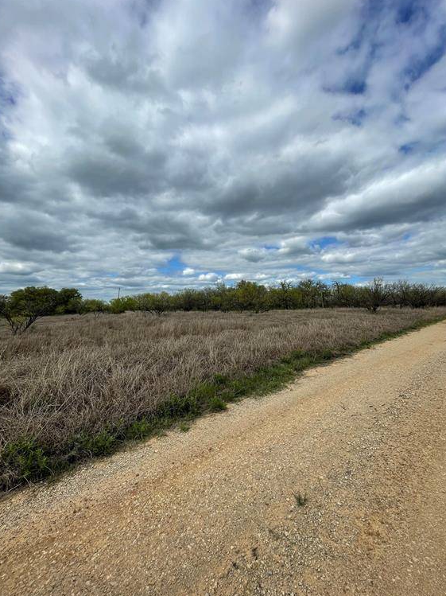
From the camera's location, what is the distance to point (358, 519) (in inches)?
94.6

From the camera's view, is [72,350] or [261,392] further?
[72,350]

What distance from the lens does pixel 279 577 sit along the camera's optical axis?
1916 millimetres

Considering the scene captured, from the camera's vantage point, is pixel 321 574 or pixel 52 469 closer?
pixel 321 574

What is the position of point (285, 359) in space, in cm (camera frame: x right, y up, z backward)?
(192, -191, -783)

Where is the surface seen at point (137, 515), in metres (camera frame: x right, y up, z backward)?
(-0.84, -2.15, -2.49)

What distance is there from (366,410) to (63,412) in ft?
17.2

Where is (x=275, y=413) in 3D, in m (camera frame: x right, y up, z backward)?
(0.94, -2.10, -4.59)

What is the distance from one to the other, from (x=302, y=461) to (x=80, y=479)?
8.94 ft

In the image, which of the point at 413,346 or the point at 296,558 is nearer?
the point at 296,558

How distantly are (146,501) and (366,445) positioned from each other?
9.72 feet

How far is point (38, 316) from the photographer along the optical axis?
15.0m

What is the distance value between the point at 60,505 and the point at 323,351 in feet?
25.9

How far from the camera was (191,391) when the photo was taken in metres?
5.34

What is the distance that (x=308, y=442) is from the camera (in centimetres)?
364

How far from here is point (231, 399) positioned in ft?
17.4

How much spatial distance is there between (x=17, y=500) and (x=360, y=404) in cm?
531

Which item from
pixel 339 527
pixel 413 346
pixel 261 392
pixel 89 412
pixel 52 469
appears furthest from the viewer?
pixel 413 346

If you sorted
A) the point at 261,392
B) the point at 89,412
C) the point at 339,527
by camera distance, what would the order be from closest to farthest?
the point at 339,527 → the point at 89,412 → the point at 261,392

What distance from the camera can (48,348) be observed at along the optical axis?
332 inches

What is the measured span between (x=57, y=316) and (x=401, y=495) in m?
46.5

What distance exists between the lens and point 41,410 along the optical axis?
13.8 ft

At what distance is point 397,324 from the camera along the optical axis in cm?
1572
